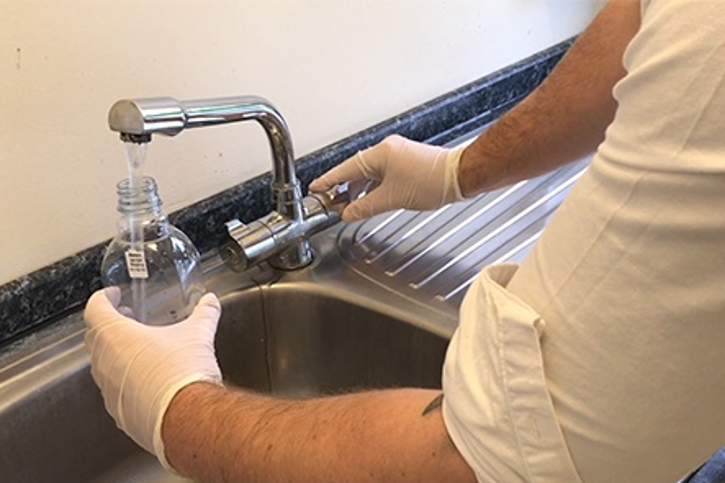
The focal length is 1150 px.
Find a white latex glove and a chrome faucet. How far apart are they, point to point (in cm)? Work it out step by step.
White latex glove: at (148, 362), depth ~ 85.8 cm
Chrome faucet: at (285, 185), depth ~ 105.0 cm
Offset in the image plane ~ 17.4 cm
Depth offset = 105.0 - 85.8 = 19.2 cm
Distance = sqrt(offset in the image plane**2 + depth offset**2) = sqrt(17.4**2 + 19.2**2) = 25.9 cm
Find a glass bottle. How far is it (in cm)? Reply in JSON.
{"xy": [151, 259], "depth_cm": 96.1}
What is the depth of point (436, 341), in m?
1.021
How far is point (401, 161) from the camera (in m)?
1.089
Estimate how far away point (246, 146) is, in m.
1.108
